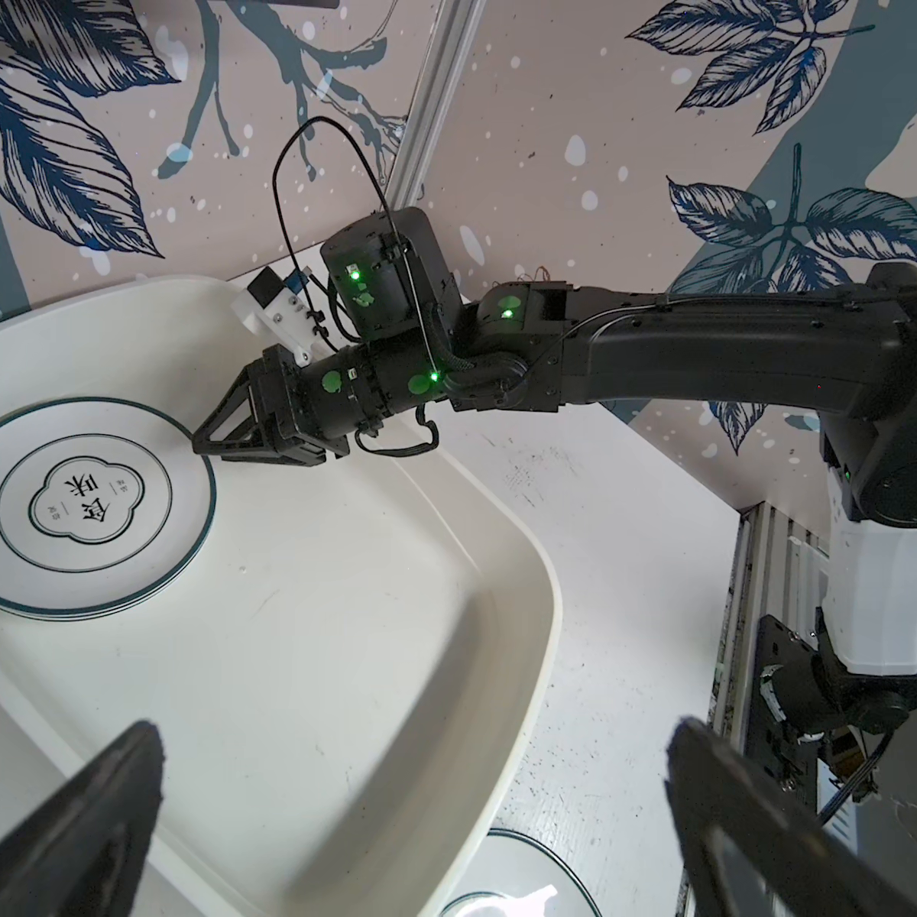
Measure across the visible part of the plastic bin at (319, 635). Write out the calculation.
True span ≈ 32.5 cm
Edges: (46, 753), (355, 454)
Apparent span = √((355 − 46)² + (753 − 454)²) = 430 px
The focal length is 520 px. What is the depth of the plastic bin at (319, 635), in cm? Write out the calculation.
Distance from the camera = focal length × true span ÷ apparent span = 520 × 32.5 ÷ 430 = 39.3 cm
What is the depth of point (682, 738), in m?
0.09
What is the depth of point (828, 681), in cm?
48.4
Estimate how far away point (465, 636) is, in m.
0.47
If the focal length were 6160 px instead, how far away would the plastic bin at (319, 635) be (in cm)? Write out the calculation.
Distance from the camera = focal length × true span ÷ apparent span = 6160 × 32.5 ÷ 430 = 465.6 cm
